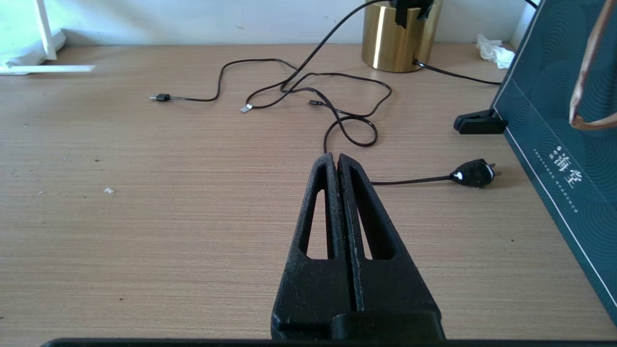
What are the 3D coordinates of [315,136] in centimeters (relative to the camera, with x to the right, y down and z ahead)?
(0.5, -5.5, 42.9)

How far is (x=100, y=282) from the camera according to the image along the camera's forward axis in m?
0.293

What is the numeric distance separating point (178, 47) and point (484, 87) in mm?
571

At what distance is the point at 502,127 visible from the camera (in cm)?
42.6

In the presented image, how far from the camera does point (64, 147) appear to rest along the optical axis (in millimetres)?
424

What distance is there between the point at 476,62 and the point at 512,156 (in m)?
0.234

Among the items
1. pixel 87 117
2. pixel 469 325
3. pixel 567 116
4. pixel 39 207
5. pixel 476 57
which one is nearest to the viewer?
pixel 469 325

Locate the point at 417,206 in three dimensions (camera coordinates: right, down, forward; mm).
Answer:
(119, 34, 351)

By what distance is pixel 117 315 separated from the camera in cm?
27.3

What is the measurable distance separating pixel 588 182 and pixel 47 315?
1.696 ft

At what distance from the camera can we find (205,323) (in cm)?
26.7

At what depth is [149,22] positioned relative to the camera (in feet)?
1.963

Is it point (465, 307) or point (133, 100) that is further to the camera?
point (133, 100)

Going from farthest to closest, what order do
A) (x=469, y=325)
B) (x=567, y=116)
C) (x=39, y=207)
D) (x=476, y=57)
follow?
(x=476, y=57) → (x=39, y=207) → (x=567, y=116) → (x=469, y=325)

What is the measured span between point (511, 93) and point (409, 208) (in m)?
0.228

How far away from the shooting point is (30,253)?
315 mm

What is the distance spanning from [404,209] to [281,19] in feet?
1.452

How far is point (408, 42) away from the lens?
1.624 feet

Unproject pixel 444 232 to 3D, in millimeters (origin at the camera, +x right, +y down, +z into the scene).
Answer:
(141, 59, 328)

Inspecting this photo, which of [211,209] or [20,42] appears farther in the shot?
[20,42]

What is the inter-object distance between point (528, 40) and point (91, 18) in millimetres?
744

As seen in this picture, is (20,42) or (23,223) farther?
(20,42)

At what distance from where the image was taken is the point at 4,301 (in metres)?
0.284
